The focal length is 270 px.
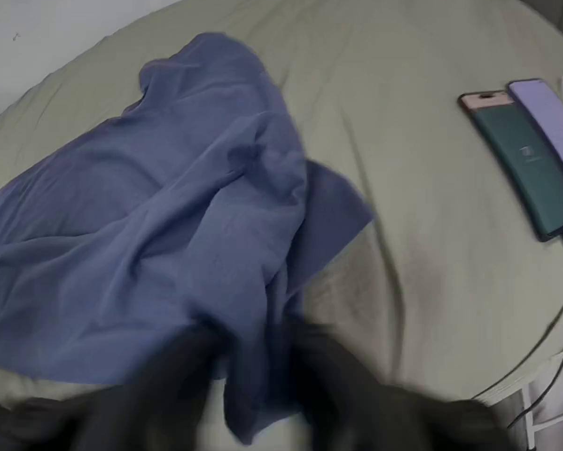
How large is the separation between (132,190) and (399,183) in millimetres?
237

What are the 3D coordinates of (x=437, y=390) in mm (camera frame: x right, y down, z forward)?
(97, 101, 127)

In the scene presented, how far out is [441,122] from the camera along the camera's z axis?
20.8 centimetres

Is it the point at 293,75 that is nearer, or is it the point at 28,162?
the point at 293,75

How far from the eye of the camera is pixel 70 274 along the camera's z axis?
0.654ft

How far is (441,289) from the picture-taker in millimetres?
154

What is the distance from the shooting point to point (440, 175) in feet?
0.616

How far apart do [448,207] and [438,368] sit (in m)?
0.112

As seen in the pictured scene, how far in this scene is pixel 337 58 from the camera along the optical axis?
0.271m

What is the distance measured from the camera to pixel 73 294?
0.192 metres

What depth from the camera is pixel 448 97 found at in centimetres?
21.9

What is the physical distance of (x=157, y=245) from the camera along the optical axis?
0.621 ft

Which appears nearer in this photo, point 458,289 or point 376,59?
point 458,289

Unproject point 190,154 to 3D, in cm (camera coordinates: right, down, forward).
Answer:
(-8.5, -6.6, 23.3)

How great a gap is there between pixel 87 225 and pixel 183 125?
0.146 m

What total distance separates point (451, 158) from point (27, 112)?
1024 millimetres

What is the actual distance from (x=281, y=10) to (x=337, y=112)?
307 mm

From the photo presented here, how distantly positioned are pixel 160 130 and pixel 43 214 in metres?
0.192

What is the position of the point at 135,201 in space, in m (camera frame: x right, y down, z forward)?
(-0.135, -0.020, 0.221)

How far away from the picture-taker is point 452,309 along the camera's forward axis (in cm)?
14.7

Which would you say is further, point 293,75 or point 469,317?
point 293,75

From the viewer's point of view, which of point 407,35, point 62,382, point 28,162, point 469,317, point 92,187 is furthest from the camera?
point 28,162

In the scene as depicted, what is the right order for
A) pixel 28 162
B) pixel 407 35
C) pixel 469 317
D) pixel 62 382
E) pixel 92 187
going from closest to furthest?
pixel 469 317 → pixel 62 382 → pixel 92 187 → pixel 407 35 → pixel 28 162
